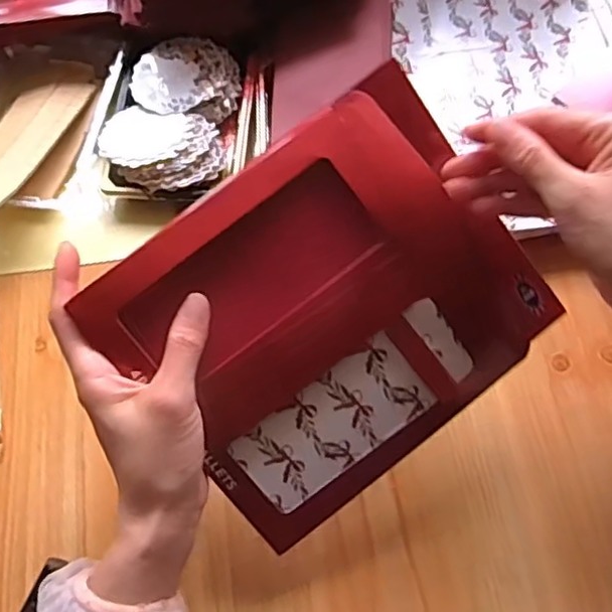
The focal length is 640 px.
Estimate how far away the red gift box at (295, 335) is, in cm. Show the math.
Endpoints: (125, 377), (443, 134)
Actual size: about 23.6 cm
Size in the image = sqrt((443 - 125)^2 + (377 - 134)^2) = 400 px
Depth = focal length * actual size / size in the image = 640 * 23.6 / 400 = 37.8 cm
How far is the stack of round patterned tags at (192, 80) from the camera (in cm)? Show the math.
Endpoints: (128, 87), (242, 87)
Actual size: about 9.7 cm
Size in the image = 242 - 128 = 114 px
Depth = focal length * actual size / size in the image = 640 * 9.7 / 114 = 54.5 cm
